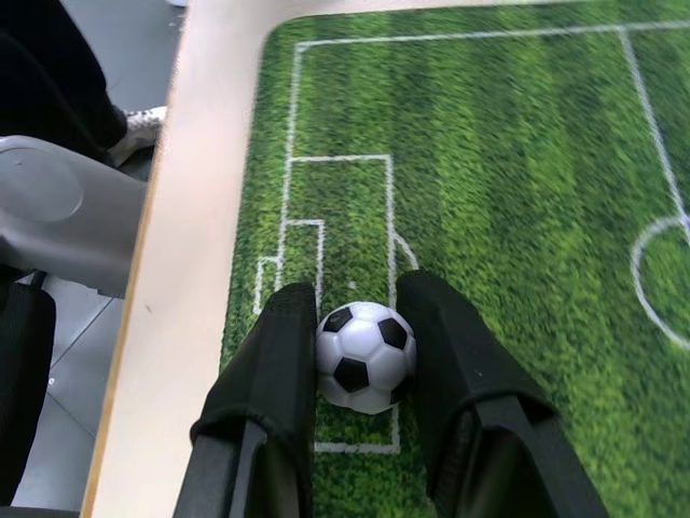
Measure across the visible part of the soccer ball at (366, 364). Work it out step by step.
Real span ≈ 2.1 cm
Edge pixels: (366, 301), (366, 413)
Span in the image = 413 - 301 = 112 px
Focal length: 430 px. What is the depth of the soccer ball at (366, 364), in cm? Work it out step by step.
Distance from the camera = focal length · real span / span in the image = 430 · 2.1 / 112 = 8.1 cm
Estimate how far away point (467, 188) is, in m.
0.115
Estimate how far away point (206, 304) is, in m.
0.111
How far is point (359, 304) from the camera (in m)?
0.085
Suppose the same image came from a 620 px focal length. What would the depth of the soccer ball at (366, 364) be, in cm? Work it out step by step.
Distance from the camera = focal length · real span / span in the image = 620 · 2.1 / 112 = 11.6 cm
